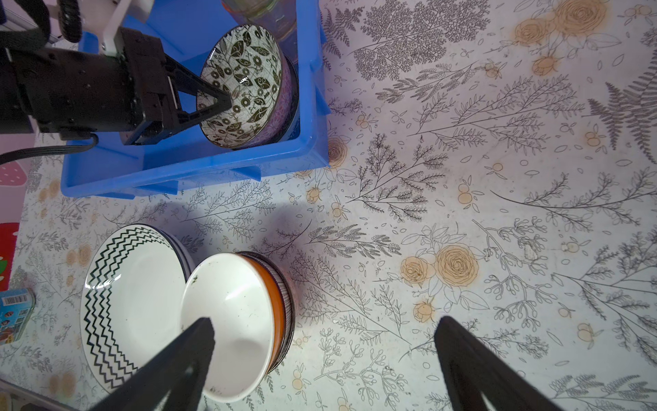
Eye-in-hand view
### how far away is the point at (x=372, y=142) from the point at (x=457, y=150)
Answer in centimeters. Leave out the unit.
9.3

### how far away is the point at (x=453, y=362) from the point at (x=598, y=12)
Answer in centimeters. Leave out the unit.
34.9

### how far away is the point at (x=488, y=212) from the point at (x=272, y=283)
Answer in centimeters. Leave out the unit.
22.3

